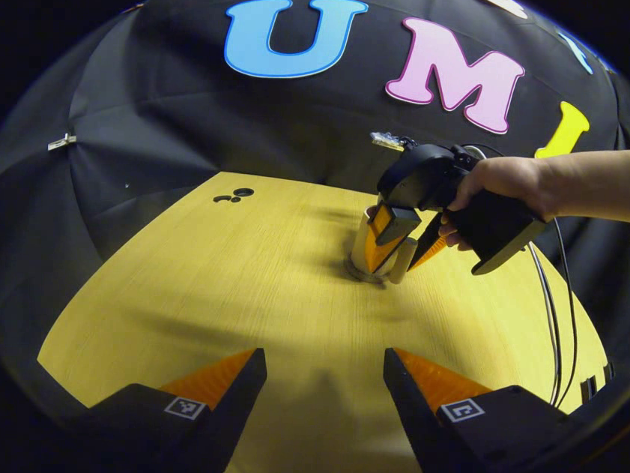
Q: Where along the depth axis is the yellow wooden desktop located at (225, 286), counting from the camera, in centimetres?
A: 32.3 cm
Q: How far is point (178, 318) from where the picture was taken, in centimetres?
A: 26.3 cm
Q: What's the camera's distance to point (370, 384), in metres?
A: 0.221 m
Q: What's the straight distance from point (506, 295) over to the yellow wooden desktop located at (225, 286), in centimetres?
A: 52.3 cm
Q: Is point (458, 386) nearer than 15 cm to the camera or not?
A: Yes
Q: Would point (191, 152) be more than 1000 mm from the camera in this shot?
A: No
